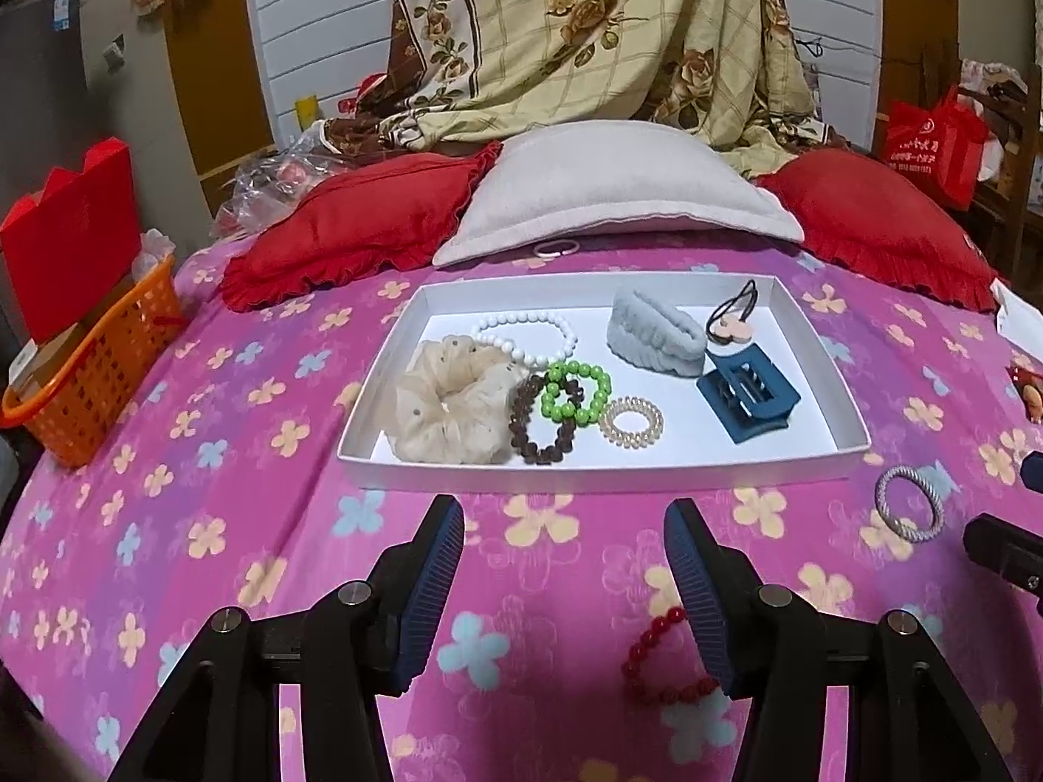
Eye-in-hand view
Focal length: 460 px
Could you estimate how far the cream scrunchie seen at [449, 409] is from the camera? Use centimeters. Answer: 28.8 cm
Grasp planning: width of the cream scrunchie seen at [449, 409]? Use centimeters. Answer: 7.7 cm
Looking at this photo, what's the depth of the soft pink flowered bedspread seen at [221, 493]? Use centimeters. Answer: 27.9 cm
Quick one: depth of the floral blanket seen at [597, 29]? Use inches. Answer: 29.2 in
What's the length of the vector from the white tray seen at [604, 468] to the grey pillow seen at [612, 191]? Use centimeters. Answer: 34.3 cm
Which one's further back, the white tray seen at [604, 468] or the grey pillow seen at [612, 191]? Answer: The grey pillow
